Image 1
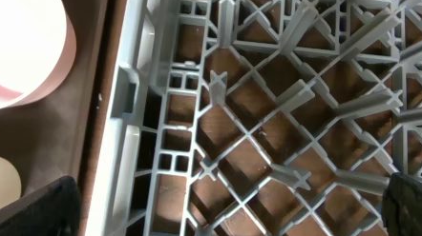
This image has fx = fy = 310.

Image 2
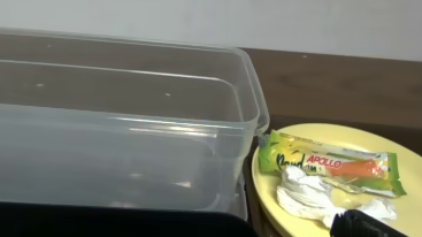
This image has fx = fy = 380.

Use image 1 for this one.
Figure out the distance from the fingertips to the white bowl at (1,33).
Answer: 0.278 metres.
